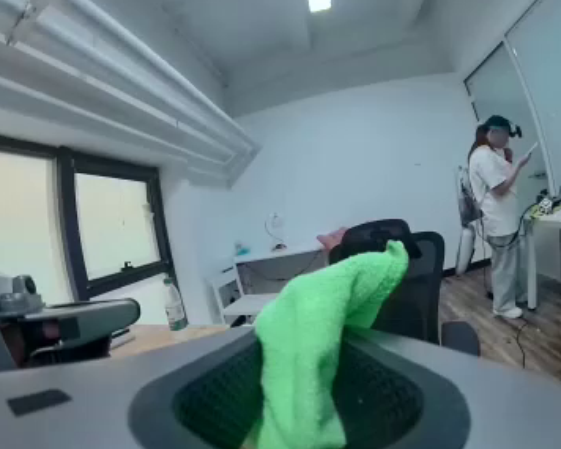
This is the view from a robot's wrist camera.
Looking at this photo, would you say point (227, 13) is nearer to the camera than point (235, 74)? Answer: yes
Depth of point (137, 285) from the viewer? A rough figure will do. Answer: 1.7 m
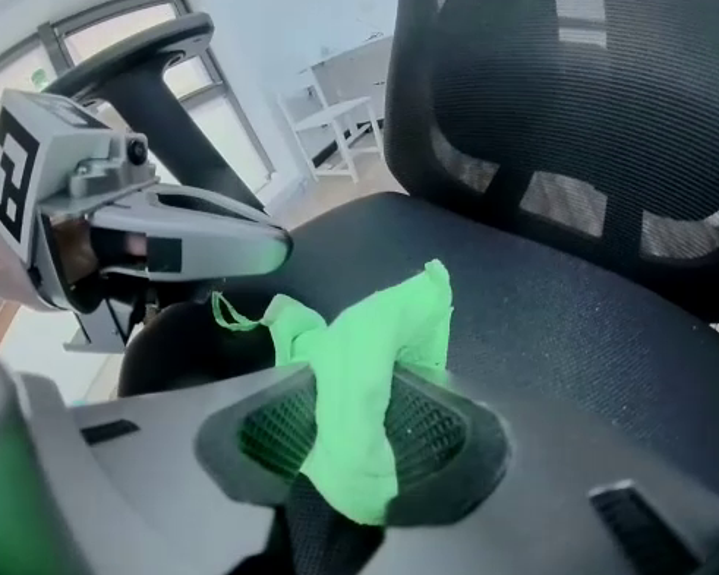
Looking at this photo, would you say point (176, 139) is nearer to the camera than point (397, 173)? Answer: yes
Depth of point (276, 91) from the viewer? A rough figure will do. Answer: 1.0 m
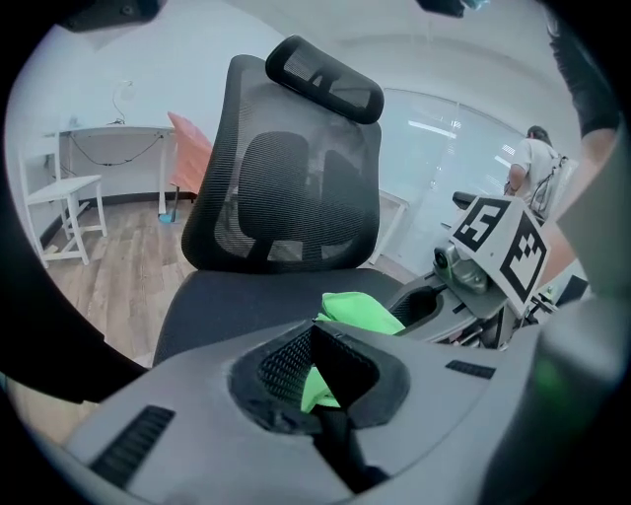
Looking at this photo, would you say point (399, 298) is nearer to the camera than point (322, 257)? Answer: yes
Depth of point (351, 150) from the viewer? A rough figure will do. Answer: 0.4 m
